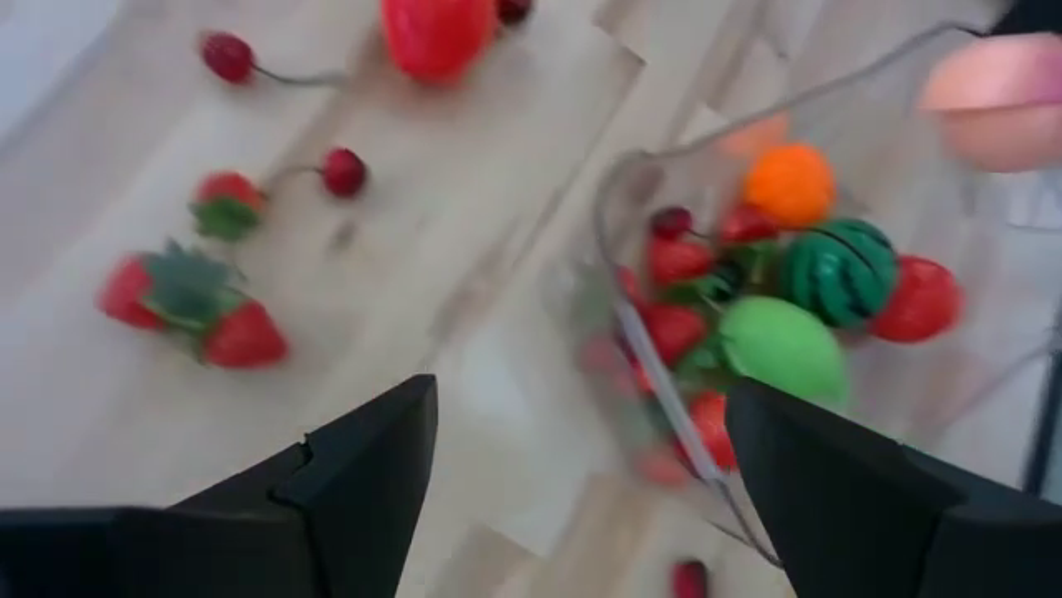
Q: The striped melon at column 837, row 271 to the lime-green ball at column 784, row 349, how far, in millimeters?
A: Just about 52 millimeters.
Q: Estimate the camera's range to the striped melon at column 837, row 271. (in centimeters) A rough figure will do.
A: About 28 centimeters.
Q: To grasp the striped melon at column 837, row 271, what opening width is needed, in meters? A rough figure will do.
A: Roughly 0.06 meters.
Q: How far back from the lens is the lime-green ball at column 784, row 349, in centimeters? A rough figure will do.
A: It's roughly 27 centimeters from the lens.
